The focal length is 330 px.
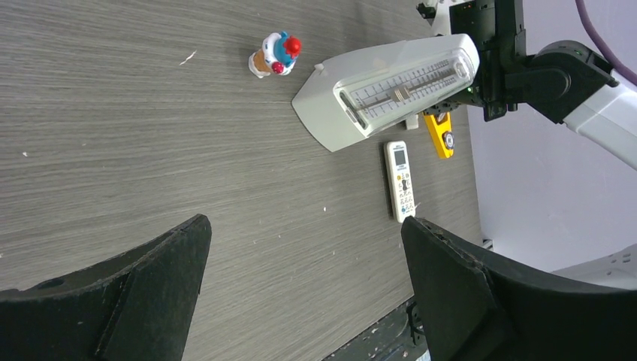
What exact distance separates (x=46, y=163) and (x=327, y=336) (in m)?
0.360

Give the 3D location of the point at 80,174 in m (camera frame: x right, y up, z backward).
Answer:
(-0.190, 0.006, -0.257)

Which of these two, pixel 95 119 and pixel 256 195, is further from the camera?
pixel 256 195

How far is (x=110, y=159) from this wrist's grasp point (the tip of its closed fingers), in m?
0.214

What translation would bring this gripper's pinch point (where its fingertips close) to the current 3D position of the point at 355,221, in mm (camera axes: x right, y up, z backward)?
(58, -41, -329)

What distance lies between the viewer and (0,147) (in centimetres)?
22.7

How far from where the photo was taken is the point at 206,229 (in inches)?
5.61

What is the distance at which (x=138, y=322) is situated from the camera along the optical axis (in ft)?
0.271

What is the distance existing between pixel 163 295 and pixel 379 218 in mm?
446

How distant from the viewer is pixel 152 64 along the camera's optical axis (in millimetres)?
299

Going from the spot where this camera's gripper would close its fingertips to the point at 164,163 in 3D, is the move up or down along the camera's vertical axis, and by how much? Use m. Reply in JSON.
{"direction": "up", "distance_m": 0.035}

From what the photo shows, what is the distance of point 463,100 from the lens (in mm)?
400

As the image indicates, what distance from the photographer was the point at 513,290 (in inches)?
2.80

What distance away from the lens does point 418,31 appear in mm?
642

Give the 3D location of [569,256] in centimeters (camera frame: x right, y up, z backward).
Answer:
(55.4, -16.4, -70.7)

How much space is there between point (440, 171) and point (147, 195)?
0.556m

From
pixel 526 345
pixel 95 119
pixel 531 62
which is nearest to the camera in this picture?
pixel 526 345

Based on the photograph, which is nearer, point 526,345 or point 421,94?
point 526,345

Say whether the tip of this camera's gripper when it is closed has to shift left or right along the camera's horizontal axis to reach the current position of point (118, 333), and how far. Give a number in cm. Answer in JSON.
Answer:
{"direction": "left", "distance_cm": 4.3}

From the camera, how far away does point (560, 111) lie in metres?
0.327

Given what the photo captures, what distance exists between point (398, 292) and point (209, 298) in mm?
333

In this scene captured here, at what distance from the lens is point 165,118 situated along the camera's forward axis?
30.4cm

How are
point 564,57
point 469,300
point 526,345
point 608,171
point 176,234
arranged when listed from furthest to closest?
point 608,171, point 564,57, point 176,234, point 469,300, point 526,345

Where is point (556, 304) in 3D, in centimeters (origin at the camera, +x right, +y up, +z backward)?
(4.4, -2.2, -5.9)

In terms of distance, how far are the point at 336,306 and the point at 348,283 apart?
0.120 ft

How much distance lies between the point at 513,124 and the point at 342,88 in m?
0.565

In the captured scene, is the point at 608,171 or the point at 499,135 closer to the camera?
the point at 608,171
